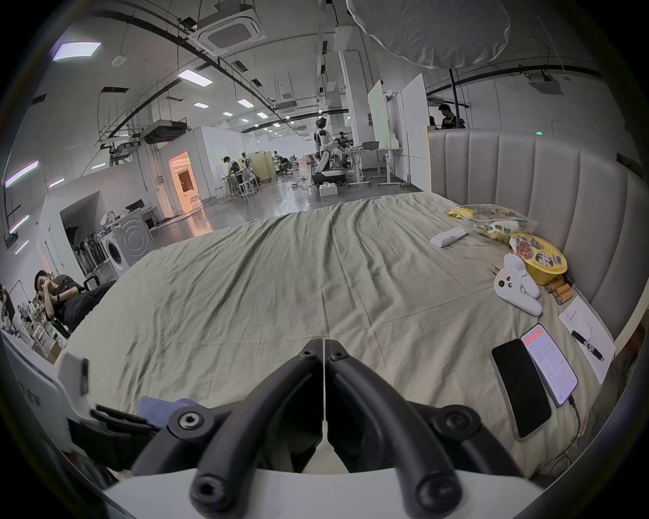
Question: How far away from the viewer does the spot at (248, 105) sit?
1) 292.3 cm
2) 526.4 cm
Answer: 2

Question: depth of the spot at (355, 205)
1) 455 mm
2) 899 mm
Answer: 2

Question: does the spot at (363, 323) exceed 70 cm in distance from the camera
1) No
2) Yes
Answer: 1

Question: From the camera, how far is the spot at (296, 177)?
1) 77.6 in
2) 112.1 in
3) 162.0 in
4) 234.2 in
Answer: 4

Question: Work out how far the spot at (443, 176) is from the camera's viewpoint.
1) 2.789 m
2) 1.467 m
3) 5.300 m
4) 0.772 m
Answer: 4

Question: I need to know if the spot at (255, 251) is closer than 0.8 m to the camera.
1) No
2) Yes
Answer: 2

